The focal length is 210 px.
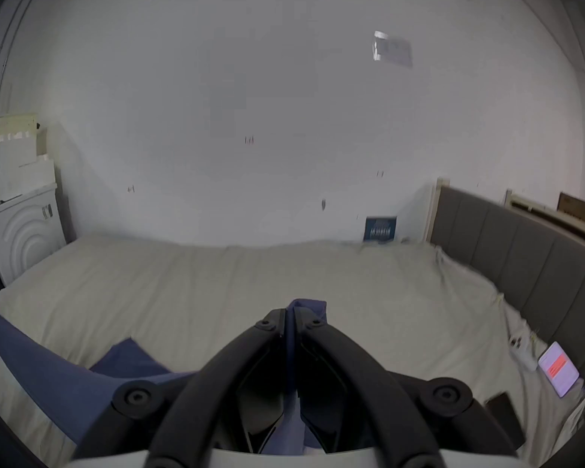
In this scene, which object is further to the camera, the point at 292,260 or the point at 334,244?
the point at 334,244

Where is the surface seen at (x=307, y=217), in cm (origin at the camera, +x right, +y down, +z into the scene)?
(6.7, -7.4, 97.4)

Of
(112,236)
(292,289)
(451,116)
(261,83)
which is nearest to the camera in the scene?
(292,289)

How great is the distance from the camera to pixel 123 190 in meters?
0.863

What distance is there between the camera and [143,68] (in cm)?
64.0

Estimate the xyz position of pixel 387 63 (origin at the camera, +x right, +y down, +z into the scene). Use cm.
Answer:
(45.2, -79.2, 71.7)

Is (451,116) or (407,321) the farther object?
(451,116)

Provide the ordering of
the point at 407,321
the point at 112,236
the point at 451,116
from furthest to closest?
the point at 112,236
the point at 451,116
the point at 407,321

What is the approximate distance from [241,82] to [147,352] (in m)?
0.988

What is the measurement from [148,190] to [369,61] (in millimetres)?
1218

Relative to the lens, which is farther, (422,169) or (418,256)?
(422,169)

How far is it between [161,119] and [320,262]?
0.940m

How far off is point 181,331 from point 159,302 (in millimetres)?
152

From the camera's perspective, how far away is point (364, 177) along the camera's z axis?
922 mm

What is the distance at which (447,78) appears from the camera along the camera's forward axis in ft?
2.392

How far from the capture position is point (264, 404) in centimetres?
7.2

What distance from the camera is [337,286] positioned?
65.7 cm

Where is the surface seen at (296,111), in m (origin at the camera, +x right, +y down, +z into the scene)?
(0.018, -0.513, 0.799)

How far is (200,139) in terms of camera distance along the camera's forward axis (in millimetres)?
812

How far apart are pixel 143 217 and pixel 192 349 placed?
81.5 cm

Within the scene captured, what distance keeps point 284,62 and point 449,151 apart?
0.950 meters

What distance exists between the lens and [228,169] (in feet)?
2.861

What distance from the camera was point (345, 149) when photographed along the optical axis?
0.870 m
